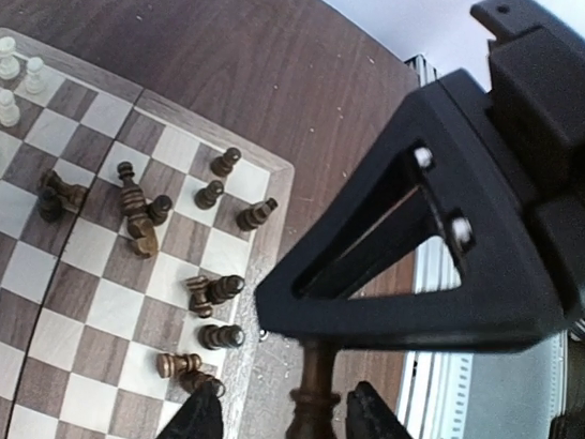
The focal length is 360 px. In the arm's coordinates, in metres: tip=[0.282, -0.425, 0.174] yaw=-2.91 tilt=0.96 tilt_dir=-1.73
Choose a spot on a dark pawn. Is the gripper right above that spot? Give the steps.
Dark pawn: pixel (206, 196)
Where the gripper would land: (281, 398)
Error right in the image ~ 0.003 m
Error up in the image ~ 0.119 m
Image right, in the arm's axes = (cos(yaw), sin(yaw)) = (cos(-2.91), sin(-2.91)) = (-0.973, -0.230)
Image up, in the arm's axes = (-sin(yaw), cos(yaw)) = (0.230, -0.973)
Move = error right * image right + error up * image up = 0.003 * (-0.973, -0.230) + 0.119 * (0.230, -0.973) = (0.024, -0.116) m
Goal = tip + move = (0.282, -0.425) + (0.024, -0.116) = (0.306, -0.541) m
Length of the move = sqrt(0.024**2 + (-0.116)**2) = 0.118 m
Lined up (within 0.02 m)? 0.118 >= 0.02, so no
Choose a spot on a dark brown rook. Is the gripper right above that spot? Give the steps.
Dark brown rook: pixel (223, 164)
Where the gripper would land: (281, 398)
Error right in the image ~ 0.014 m, ignoring height (the point only appears left of the landing spot because of the viewpoint)
Error up in the image ~ 0.150 m
Image right, in the arm's axes = (cos(yaw), sin(yaw)) = (cos(-2.91), sin(-2.91)) = (-0.973, -0.230)
Image up, in the arm's axes = (-sin(yaw), cos(yaw)) = (0.230, -0.973)
Move = error right * image right + error up * image up = 0.014 * (-0.973, -0.230) + 0.150 * (0.230, -0.973) = (0.021, -0.149) m
Goal = tip + move = (0.282, -0.425) + (0.021, -0.149) = (0.303, -0.574) m
Length of the move = sqrt(0.021**2 + (-0.149)**2) = 0.150 m
Lined up (within 0.02 m)? 0.150 >= 0.02, so no
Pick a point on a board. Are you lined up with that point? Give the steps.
Board: pixel (54, 321)
Where the gripper would land: (281, 398)
Error right in the image ~ -0.081 m
Error up in the image ~ 0.023 m
Image right, in the arm's axes = (cos(yaw), sin(yaw)) = (cos(-2.91), sin(-2.91)) = (-0.973, -0.230)
Image up, in the arm's axes = (-sin(yaw), cos(yaw)) = (0.230, -0.973)
Move = error right * image right + error up * image up = -0.081 * (-0.973, -0.230) + 0.023 * (0.230, -0.973) = (0.084, -0.004) m
Goal = tip + move = (0.282, -0.425) + (0.084, -0.004) = (0.366, -0.429) m
Length of the move = sqrt(0.084**2 + (-0.004)**2) = 0.084 m
Lined up (within 0.02 m)? 0.084 >= 0.02, so no
